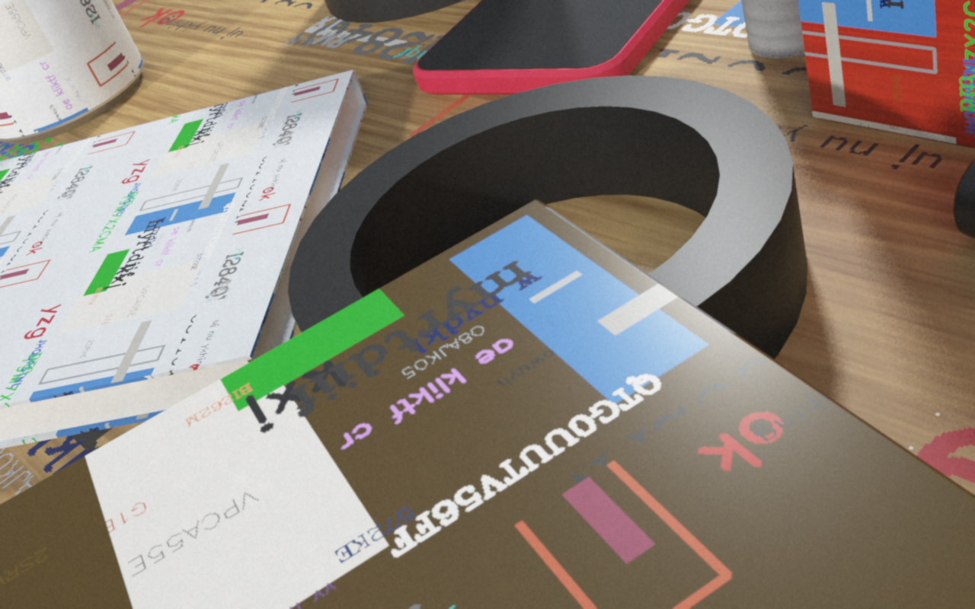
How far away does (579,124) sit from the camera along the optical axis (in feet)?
0.790

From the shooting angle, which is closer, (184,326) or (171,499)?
(171,499)

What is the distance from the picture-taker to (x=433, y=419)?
0.117 metres

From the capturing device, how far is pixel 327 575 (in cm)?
10.3

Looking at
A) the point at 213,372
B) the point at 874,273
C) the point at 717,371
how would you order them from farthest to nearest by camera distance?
the point at 213,372 > the point at 874,273 > the point at 717,371

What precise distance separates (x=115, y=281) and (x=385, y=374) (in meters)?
0.161

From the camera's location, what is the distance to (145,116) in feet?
1.254

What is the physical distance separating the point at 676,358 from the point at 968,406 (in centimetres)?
8.2

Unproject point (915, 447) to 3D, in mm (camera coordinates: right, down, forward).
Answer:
(68, 23, 168)

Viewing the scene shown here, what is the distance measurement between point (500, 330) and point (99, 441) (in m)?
0.142

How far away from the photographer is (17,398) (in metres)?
0.234

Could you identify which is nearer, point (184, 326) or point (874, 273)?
point (874, 273)

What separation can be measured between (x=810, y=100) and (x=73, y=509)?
199 mm

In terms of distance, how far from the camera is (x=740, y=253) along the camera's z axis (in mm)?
180

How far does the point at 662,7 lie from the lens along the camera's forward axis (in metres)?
0.307

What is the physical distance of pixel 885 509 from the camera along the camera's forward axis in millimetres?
90

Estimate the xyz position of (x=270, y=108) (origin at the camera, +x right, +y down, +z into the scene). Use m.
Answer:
(-0.066, -0.060, 0.322)

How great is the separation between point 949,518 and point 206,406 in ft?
0.279

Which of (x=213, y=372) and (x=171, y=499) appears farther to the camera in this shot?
(x=213, y=372)

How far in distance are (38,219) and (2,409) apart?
3.46 inches

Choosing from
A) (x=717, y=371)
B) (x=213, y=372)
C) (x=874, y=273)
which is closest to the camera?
(x=717, y=371)

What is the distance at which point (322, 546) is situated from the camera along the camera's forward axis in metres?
0.107

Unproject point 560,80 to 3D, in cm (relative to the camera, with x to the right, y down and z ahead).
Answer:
(2.0, -6.2, 29.4)
